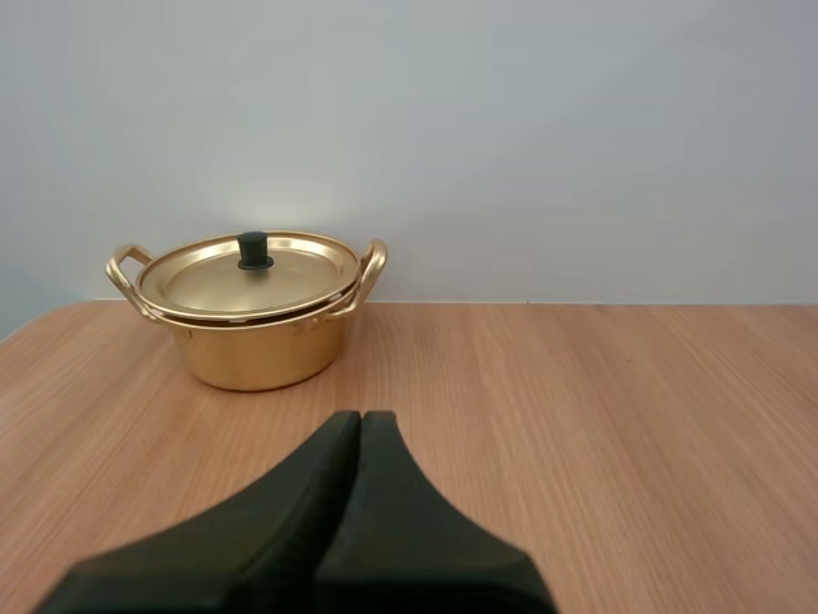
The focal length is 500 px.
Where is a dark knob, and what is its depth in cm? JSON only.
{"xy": [254, 250], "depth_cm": 38.2}
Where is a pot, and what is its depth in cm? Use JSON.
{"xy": [256, 347], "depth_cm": 34.6}
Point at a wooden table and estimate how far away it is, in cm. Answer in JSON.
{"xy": [602, 434], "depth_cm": 33.9}
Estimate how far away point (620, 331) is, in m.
0.461
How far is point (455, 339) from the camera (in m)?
0.445
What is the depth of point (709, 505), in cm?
28.6
